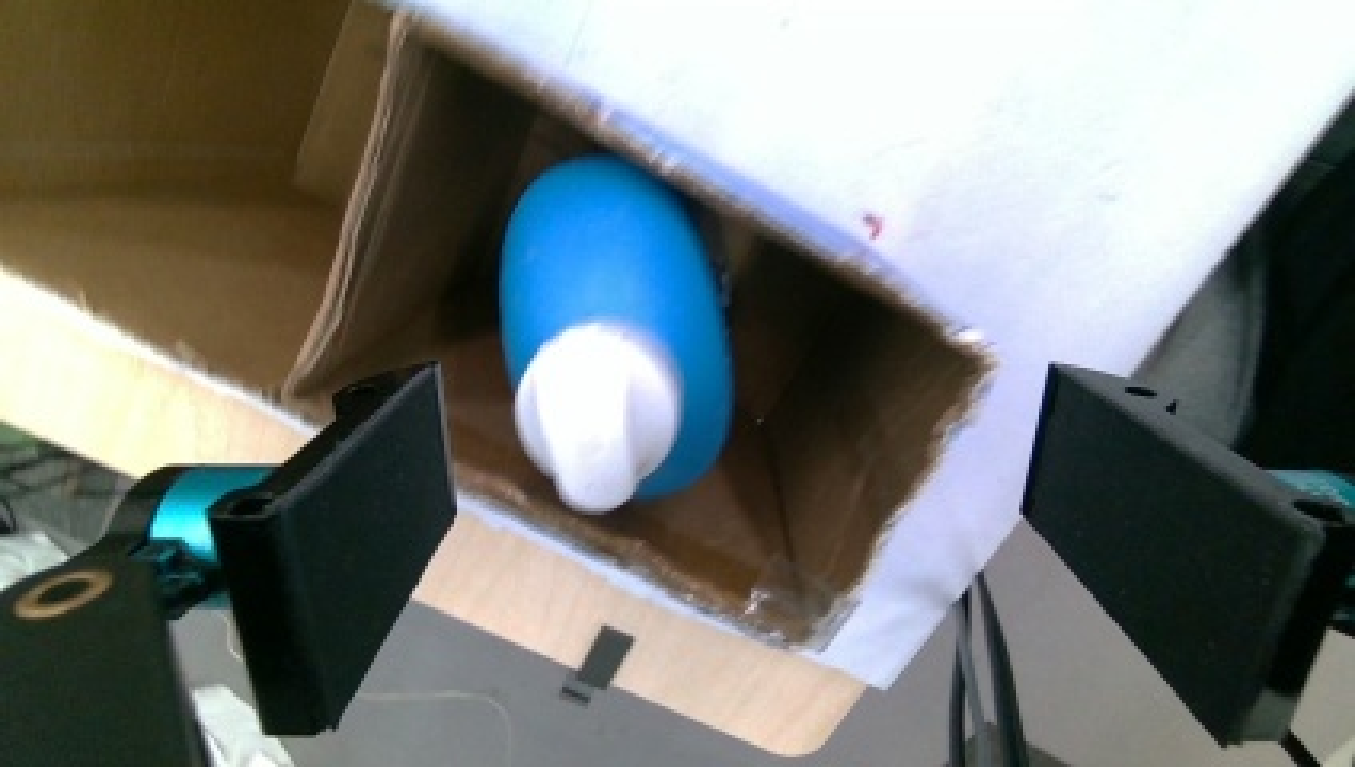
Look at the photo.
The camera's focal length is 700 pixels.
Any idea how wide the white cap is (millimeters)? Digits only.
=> 32
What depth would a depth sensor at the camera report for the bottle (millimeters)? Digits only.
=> 148
